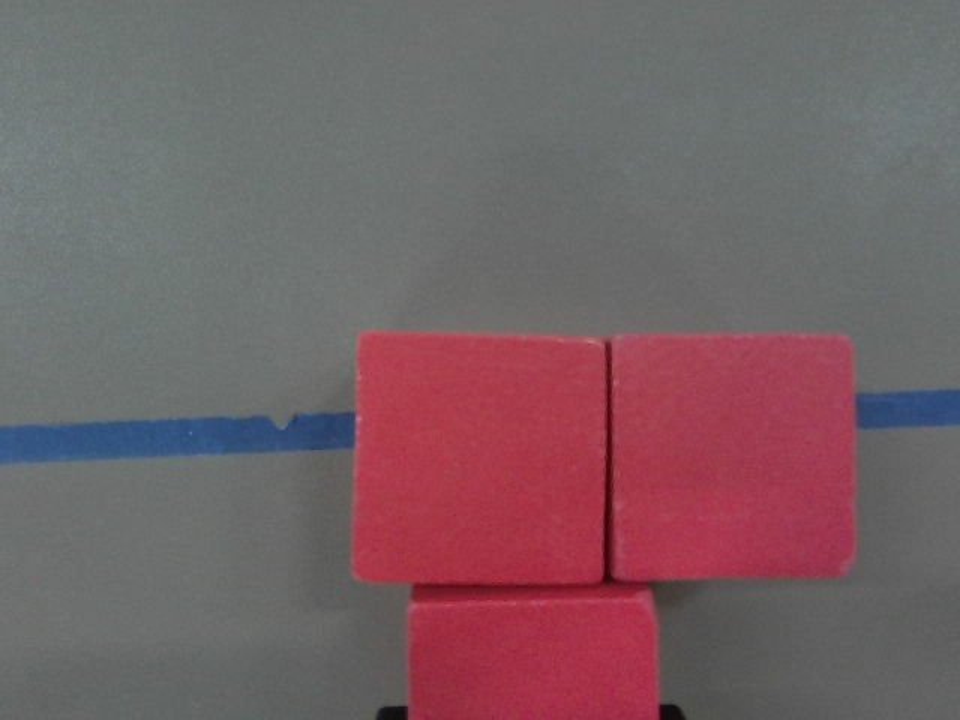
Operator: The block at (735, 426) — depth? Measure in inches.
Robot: 5.6 in
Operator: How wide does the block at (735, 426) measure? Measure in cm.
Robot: 5.0 cm
